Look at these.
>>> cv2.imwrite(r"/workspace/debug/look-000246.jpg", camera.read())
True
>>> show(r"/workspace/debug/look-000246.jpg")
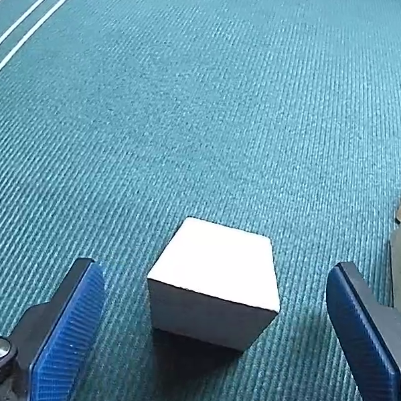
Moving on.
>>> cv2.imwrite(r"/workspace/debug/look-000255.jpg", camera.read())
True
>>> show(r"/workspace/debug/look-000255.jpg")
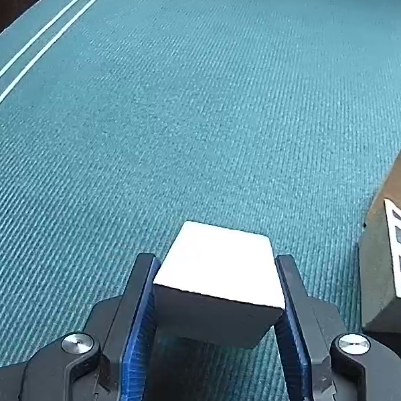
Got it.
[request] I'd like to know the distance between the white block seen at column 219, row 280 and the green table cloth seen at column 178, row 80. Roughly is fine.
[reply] 15 cm
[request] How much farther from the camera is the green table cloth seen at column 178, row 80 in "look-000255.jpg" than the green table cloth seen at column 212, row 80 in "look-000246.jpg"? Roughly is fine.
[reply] 4 cm
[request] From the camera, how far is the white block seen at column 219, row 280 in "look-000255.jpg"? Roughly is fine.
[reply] 10 cm
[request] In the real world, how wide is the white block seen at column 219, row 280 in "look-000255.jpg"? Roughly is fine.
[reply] 3 cm
